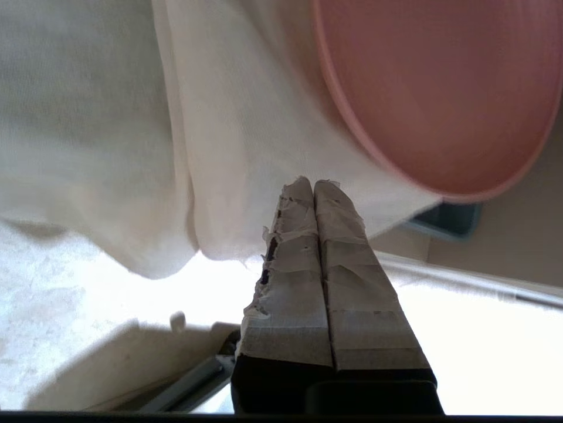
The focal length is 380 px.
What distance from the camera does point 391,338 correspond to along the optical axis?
3.11 inches

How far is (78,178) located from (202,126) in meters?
0.06

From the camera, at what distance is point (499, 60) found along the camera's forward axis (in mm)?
267

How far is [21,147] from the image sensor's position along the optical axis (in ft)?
0.51

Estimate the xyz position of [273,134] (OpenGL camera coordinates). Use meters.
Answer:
(-0.004, 0.038, -0.190)

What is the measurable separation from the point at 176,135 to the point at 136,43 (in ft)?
0.14

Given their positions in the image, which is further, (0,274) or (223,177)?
(0,274)

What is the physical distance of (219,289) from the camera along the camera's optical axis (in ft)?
2.25

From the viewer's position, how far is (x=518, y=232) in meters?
0.28

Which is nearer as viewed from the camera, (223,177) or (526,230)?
(223,177)

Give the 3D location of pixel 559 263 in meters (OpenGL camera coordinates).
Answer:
(0.188, -0.035, -0.256)

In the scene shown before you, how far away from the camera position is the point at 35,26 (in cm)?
14.5

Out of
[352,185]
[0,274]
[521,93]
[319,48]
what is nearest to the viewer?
[319,48]

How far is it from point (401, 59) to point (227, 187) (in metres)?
0.13

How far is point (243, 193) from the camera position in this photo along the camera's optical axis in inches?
7.81

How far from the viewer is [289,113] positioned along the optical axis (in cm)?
18.8

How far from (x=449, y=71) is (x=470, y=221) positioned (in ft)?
0.41
